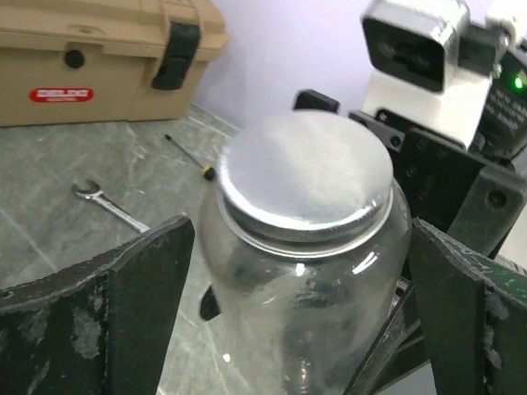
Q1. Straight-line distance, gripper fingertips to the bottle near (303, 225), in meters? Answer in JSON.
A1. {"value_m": 0.040}

